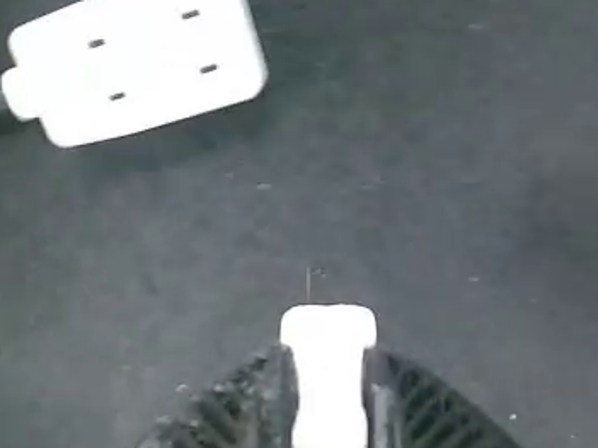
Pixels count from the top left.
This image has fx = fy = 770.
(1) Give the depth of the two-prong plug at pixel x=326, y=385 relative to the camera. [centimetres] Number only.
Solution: 12.7
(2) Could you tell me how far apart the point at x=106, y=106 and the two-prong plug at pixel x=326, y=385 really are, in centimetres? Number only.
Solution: 8.9
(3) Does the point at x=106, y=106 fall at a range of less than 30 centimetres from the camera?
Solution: Yes.
